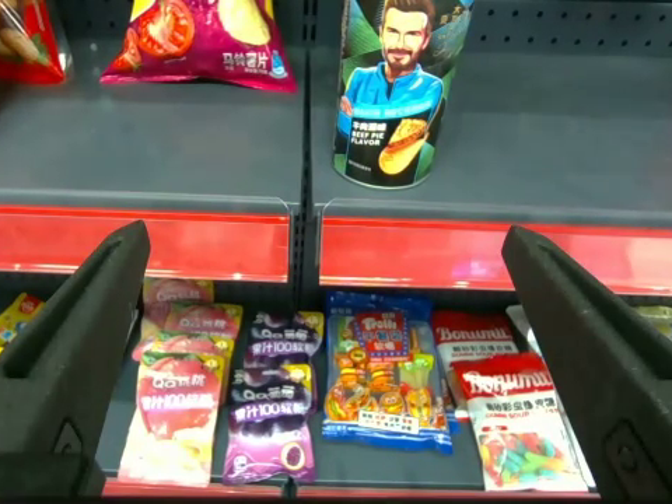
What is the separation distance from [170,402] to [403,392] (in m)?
0.304

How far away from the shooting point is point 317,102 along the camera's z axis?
1.227ft

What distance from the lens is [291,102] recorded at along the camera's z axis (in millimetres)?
375

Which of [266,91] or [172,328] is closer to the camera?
[266,91]

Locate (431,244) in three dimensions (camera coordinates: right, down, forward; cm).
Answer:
(5.3, -0.4, 26.4)

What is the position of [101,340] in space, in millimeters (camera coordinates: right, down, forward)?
(-48, 18, 89)

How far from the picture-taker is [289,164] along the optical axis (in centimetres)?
29.9

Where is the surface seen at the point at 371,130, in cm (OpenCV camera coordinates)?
(2.0, -6.9, 26.3)

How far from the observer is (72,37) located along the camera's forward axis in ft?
1.501

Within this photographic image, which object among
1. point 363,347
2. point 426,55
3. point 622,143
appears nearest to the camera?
point 426,55

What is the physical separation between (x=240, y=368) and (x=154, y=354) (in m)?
0.119

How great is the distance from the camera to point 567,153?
1.085ft

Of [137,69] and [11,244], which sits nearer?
[11,244]

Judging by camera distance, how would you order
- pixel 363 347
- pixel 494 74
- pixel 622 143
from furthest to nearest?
1. pixel 363 347
2. pixel 494 74
3. pixel 622 143

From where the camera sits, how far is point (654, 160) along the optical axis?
13.02 inches

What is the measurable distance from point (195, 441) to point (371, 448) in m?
0.220

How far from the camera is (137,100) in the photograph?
0.366m

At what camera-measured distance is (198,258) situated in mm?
260

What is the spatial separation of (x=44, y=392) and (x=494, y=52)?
539 millimetres

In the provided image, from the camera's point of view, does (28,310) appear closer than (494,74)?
No

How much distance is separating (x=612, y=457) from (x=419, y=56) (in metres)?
0.199

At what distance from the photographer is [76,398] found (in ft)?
0.254
